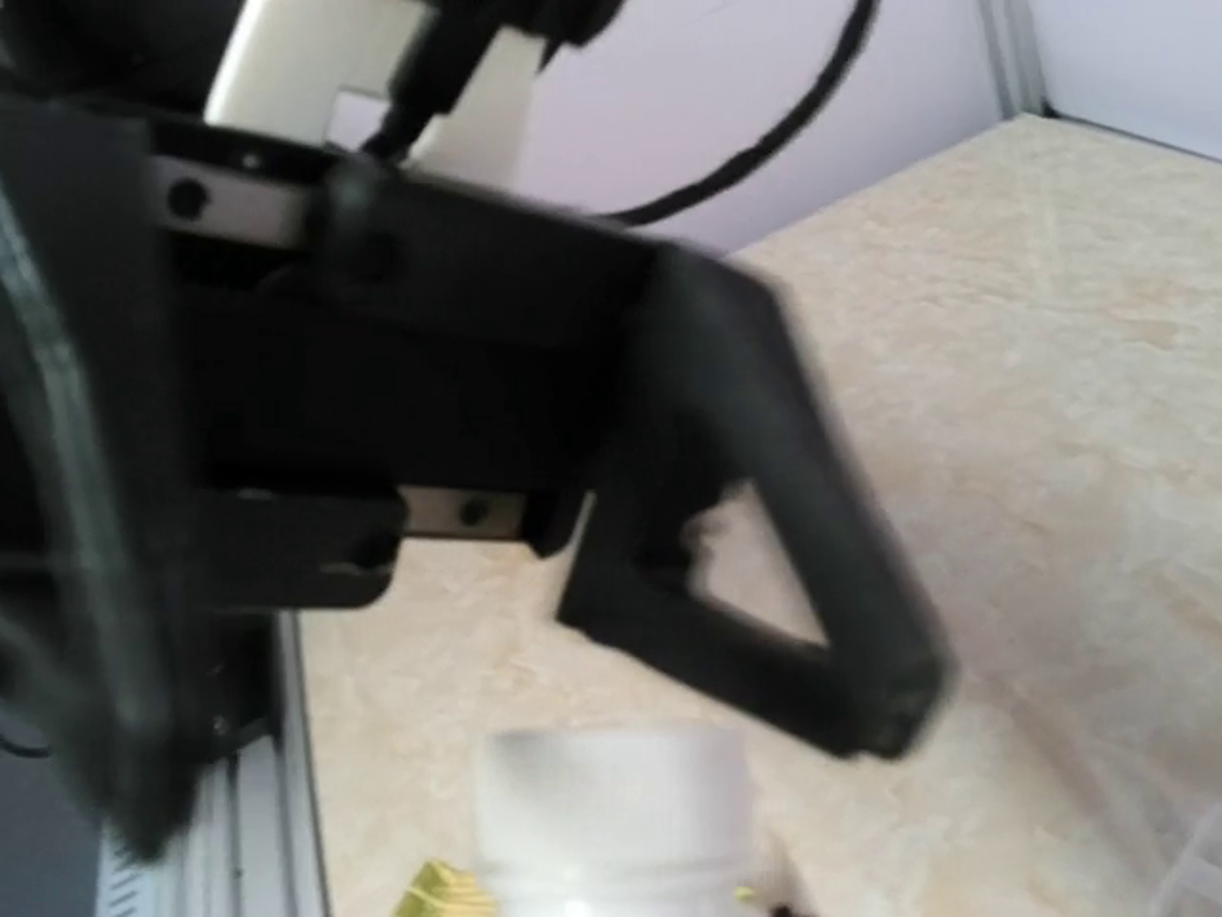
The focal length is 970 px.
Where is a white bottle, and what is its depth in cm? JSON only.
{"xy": [625, 822], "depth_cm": 7.3}
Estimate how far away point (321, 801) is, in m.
0.45
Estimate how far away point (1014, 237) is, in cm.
63.3
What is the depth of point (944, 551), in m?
0.43
